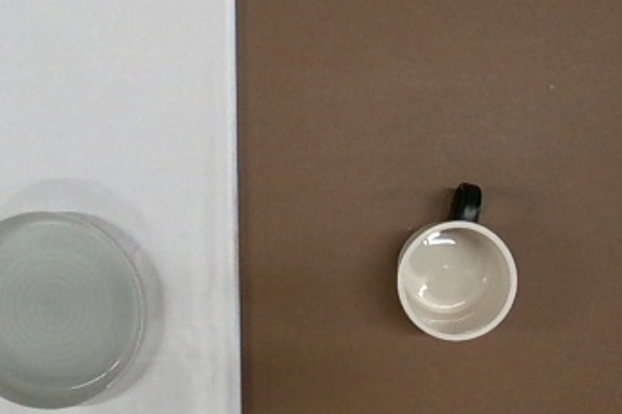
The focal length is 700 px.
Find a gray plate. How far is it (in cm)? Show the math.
Position in the image: (49, 308)
Edges: (48, 212), (48, 407)
Span in pixels = 407 - 212 = 195 px
Physical span ≈ 18.2 cm
Depth = focal length × physical span / span in pixels = 700 × 18.2 / 195 = 65.3 cm
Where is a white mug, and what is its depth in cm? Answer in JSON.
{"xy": [454, 282], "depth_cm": 63.8}
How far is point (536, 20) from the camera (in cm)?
62.2
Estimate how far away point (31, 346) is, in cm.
65.3
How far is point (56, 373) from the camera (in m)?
0.654
